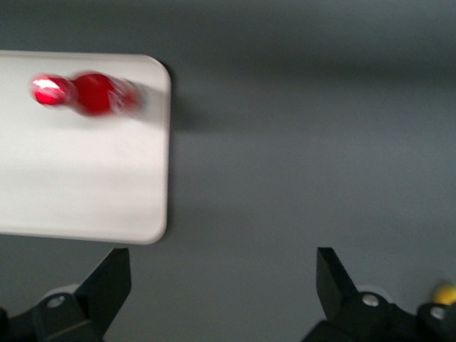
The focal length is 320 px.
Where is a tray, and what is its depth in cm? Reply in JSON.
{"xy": [63, 169], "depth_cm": 46.9}
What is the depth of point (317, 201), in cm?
46.5
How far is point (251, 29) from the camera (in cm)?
44.9
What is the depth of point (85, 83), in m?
0.328
